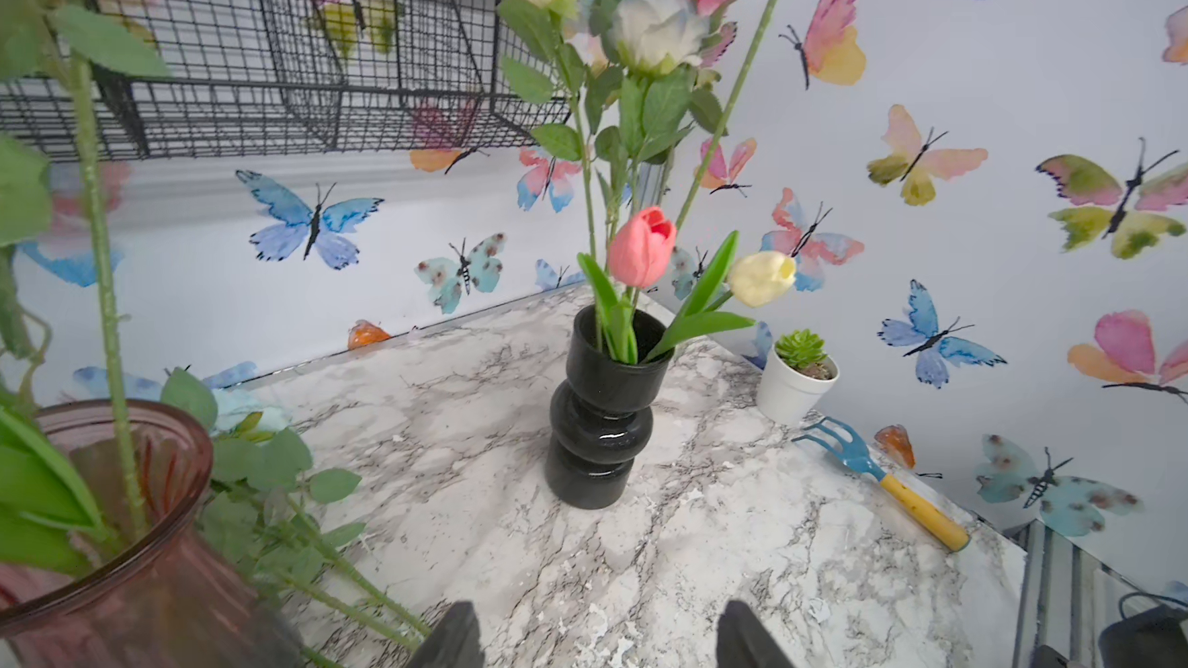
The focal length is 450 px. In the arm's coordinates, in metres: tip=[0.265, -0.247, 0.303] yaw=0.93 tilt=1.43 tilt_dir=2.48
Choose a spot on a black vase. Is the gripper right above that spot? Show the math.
Black vase: pixel (599, 426)
Going straight down, the gripper lands: below the picture
Offset right in the picture ≈ 0.042 m
Offset up in the picture ≈ 0.258 m
Picture right, in the arm's axes = (cos(yaw), sin(yaw)) = (cos(0.93), sin(0.93)) = (0.598, 0.802)
Picture up, in the arm's axes = (-sin(yaw), cos(yaw)) = (-0.802, 0.598)
Move = offset right × picture right + offset up × picture up = 0.042 × (0.598, 0.802) + 0.258 × (-0.802, 0.598) = (-0.182, 0.188) m
New position = tip + move = (0.265, -0.247) + (-0.182, 0.188) = (0.083, -0.059) m
Distance to move = √((-0.182)² + 0.188²) = 0.262 m
Lined up (within 0.02 m)? 0.262 ≥ 0.02, so no
